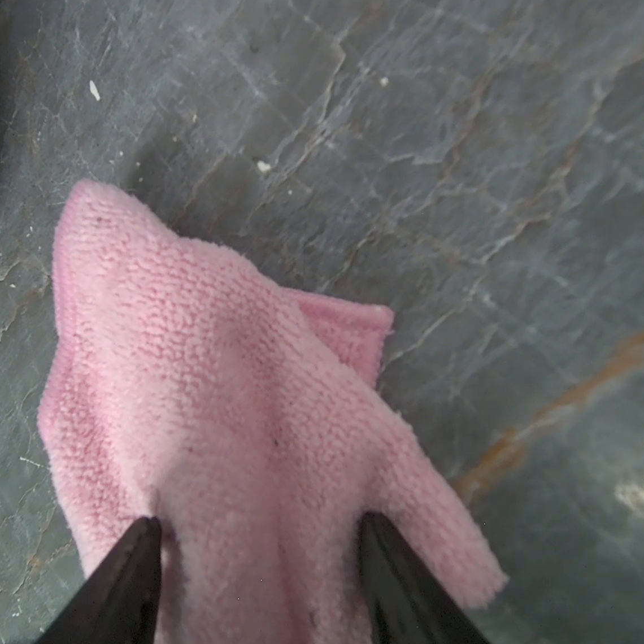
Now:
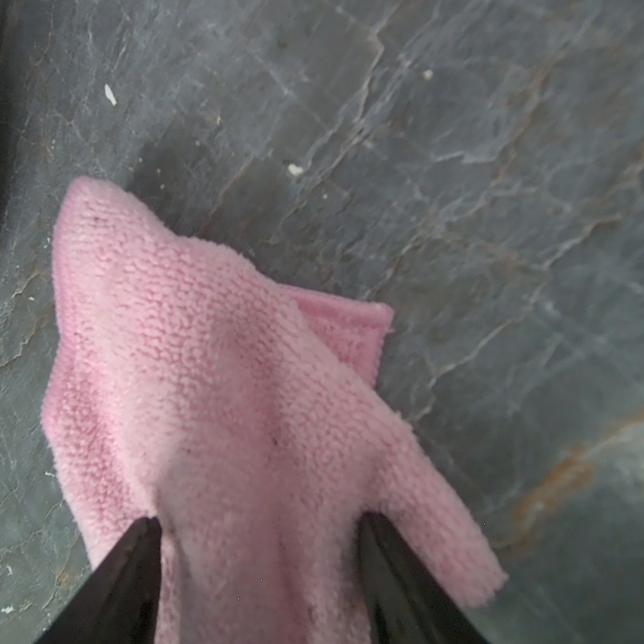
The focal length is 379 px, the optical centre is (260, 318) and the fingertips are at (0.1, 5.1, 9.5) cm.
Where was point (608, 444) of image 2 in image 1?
[536, 426]
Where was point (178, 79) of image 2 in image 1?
[158, 78]
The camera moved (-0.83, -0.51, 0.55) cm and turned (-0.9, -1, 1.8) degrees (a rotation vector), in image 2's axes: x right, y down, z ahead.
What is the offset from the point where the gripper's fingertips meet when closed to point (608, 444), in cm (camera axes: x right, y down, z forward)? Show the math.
In image 1: (536, 426)
Lens distortion: small
Without the rotation = (536, 426) rotated by (0.9, 1, -1.8) degrees = (548, 412)
Shift in x = 548 - 608 = -60 px
Pixels from centre = 548 - 260 = 288 px
Depth = (focal length * move right - pixels from centre * move ahead) / shift = (379 * (-0.83) - 288 * 0.55) / (-60) = (-314.57 - 158.4) / (-60) = -472.97 / (-60) = 7.9 cm
Right of the camera: about 7.2 cm
Down from the camera: about 2.4 cm
Offset = (right, down, depth) - fingertips = (7.2, 2.4, 7.9) - (0.1, 5.1, 9.5) = (7.1, -2.7, -1.6) cm
Between the fingers? no
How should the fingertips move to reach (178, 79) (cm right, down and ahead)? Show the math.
In image 1: (158, 78)
Lens distortion: small
Without the rotation = (158, 78) rotated by (0.9, 1, -1.8) degrees = (156, 74)
Shift in x = 156 - 178 = -22 px
Pixels from centre = 156 - 260 = -104 px
Depth = (focal length * move right - pixels from centre * move ahead) / shift = (379 * (-0.83) - (-104) * 0.55) / (-22) = (-314.57 - (-57.2)) / (-22) = -257.37 / (-22) = 11.7 cm
Right of the camera: about -2.5 cm
Down from the camera: about -6.9 cm
Offset = (right, down, depth) - fingertips = (-2.5, -6.9, 11.7) - (0.1, 5.1, 9.5) = (-2.6, -12.0, 2.2) cm
Between the fingers? no
